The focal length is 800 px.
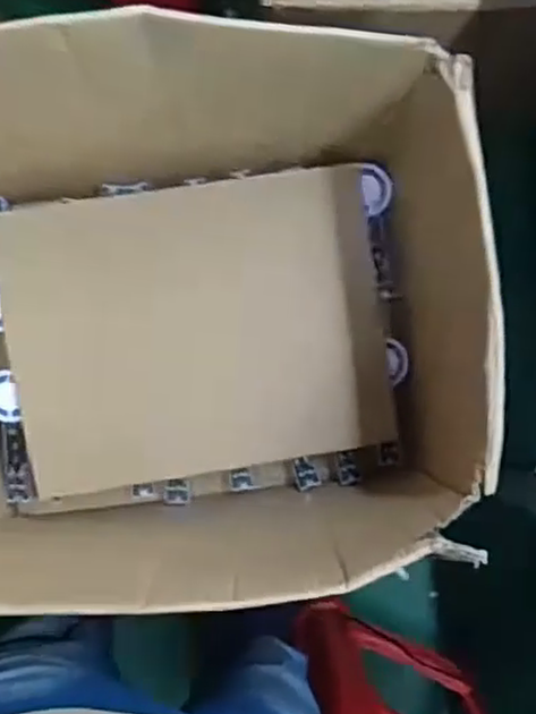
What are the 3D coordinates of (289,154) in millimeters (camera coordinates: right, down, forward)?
(28, -218, 922)

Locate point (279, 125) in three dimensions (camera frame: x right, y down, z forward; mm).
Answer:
(16, -231, 855)

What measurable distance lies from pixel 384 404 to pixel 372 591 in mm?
681

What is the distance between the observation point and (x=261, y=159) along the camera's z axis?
3.038ft

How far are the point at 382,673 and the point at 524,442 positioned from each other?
534 millimetres

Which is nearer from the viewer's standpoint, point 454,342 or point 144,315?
point 454,342

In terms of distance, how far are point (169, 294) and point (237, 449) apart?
0.18 meters

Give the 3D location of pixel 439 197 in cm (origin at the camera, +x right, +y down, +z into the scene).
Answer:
(15.7, -14.0, 73.4)

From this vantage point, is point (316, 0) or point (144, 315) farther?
point (316, 0)

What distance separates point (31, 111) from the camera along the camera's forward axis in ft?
2.49

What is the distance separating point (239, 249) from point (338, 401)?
0.20 meters

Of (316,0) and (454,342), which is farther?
(316,0)

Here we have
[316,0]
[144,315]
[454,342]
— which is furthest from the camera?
[316,0]

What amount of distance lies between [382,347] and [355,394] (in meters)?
0.06

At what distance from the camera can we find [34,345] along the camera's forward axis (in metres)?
0.87

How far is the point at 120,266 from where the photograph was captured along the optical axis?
80.9 centimetres

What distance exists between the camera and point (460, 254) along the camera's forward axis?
69.5 cm

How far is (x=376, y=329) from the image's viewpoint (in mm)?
920

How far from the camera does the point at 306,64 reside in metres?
0.79

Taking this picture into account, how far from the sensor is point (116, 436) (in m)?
0.83

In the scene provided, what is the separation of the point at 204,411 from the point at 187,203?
0.21 meters

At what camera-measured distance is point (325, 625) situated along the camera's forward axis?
1241mm

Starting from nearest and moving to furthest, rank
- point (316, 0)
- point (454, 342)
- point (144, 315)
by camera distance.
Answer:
point (454, 342) < point (144, 315) < point (316, 0)
